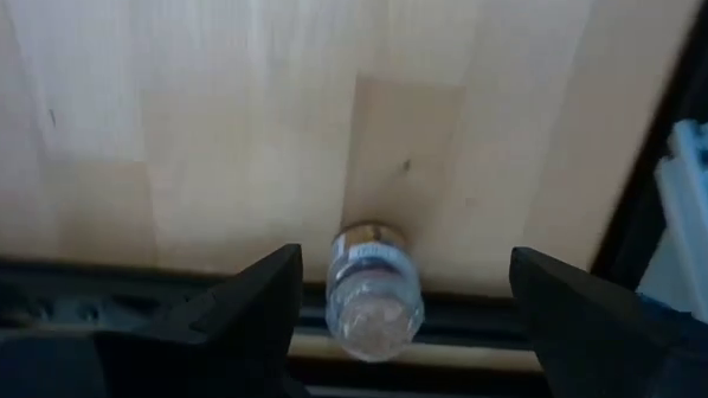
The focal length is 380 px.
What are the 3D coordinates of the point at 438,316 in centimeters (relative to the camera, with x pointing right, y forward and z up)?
(4.5, 20.5, -6.3)

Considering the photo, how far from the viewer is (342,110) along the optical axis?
17.2 cm

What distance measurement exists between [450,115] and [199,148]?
0.382 ft

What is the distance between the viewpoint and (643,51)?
6.37 inches

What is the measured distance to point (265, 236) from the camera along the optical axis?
0.20 meters

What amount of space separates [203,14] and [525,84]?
5.51 inches

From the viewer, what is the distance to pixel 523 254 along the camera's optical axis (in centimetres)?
9.8

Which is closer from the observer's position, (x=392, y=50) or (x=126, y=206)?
(x=392, y=50)

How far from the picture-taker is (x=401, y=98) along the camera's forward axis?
17.0cm

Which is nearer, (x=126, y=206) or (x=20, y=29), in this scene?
(x=20, y=29)

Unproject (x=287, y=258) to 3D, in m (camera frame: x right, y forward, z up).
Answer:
(-0.016, 0.093, -0.014)

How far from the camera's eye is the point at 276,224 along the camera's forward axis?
195 mm

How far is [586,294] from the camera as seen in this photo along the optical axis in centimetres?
7.4

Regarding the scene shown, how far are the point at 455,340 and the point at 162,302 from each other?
6.12 inches

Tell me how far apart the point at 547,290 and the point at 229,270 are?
0.17 m

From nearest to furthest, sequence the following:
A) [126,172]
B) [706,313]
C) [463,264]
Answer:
[706,313], [126,172], [463,264]

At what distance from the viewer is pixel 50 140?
17.7cm

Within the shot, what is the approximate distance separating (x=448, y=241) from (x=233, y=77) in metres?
0.13

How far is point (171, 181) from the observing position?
185mm

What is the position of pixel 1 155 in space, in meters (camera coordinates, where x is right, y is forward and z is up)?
(-0.163, 0.180, 0.020)

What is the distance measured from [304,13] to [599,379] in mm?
154

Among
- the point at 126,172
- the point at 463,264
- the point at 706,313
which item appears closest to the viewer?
the point at 706,313

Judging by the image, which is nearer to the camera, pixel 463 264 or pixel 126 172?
pixel 126 172
